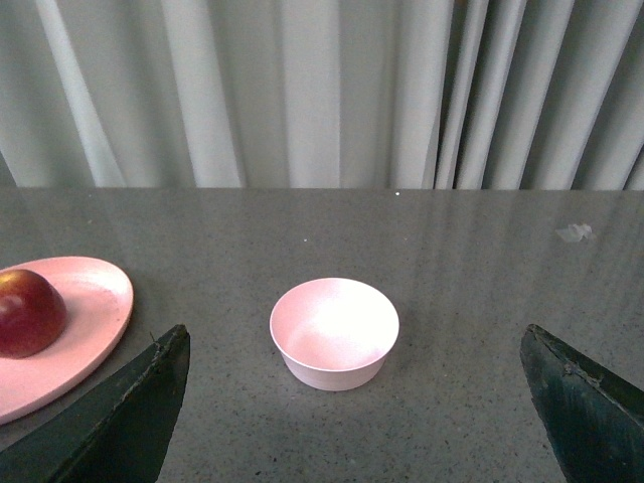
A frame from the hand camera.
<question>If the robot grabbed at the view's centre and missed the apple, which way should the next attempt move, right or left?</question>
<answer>left</answer>
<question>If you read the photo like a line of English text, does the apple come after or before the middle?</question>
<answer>before</answer>
